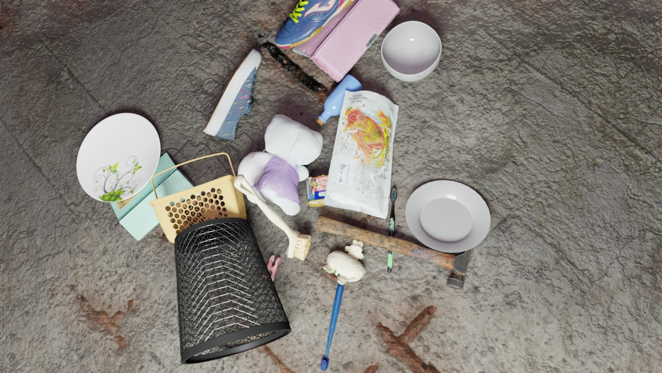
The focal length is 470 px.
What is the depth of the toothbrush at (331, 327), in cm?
100.6
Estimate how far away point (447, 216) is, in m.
0.98
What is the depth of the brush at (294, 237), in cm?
96.6
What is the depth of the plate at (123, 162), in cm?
117.4
